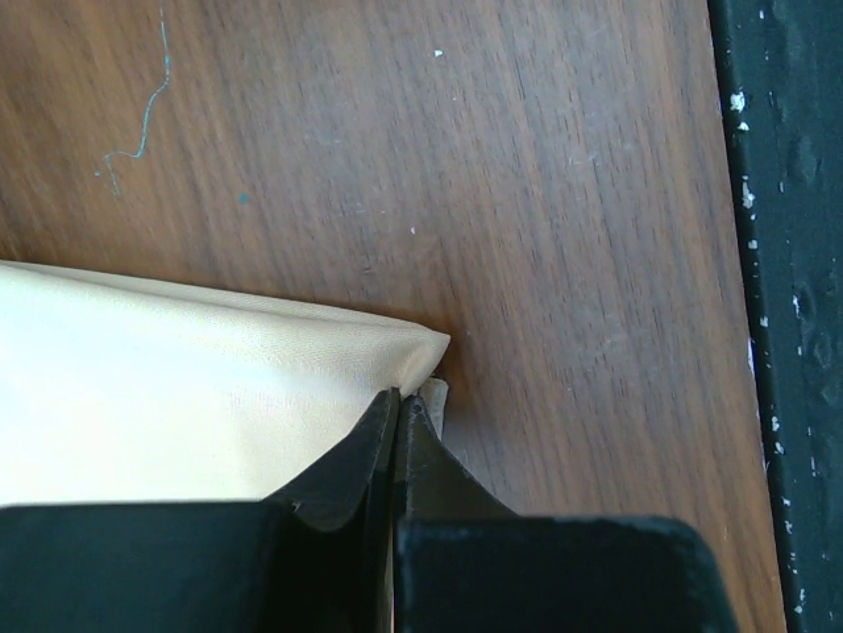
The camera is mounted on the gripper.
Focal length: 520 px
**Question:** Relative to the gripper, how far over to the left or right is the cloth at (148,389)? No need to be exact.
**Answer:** It comes to 8 centimeters to the left.

